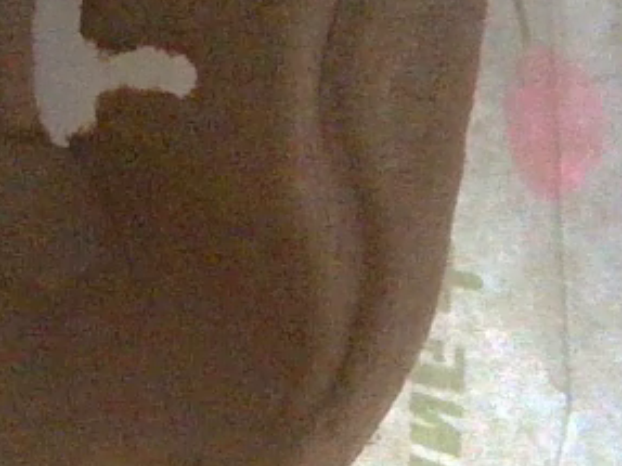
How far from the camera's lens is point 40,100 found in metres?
0.105

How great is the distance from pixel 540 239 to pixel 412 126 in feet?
0.215

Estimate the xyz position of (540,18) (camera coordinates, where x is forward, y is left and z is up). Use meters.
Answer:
(0.136, -0.032, 0.031)

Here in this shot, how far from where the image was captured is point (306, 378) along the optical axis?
84 millimetres

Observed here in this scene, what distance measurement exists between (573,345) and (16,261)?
0.096 meters

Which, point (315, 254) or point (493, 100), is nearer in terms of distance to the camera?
point (315, 254)

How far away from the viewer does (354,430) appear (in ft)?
0.285

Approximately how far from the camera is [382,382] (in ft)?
0.285

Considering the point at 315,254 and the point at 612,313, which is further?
the point at 612,313

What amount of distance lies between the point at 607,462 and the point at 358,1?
113 millimetres

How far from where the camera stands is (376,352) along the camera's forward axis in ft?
0.282

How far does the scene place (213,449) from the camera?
3.34 inches

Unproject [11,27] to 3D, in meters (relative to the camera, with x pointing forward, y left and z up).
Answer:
(0.103, 0.036, 0.025)

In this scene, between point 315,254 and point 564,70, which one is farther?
point 564,70

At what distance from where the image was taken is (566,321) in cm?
15.1

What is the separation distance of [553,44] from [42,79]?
76 mm

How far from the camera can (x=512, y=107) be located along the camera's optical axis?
137 mm

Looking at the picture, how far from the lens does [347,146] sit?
0.278 ft

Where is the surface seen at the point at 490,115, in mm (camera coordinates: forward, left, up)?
(136, -26, 17)
